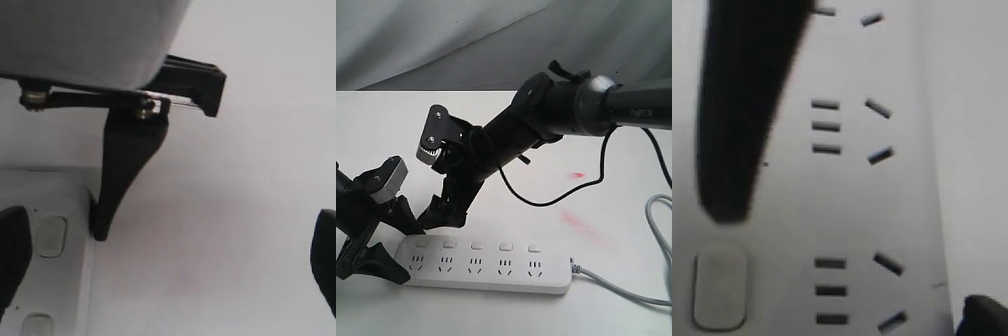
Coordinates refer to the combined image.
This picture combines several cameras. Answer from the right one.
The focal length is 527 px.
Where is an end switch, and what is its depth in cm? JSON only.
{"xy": [719, 291], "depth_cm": 11.6}
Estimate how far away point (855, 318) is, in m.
0.120
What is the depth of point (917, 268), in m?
0.127
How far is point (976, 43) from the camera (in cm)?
18.4
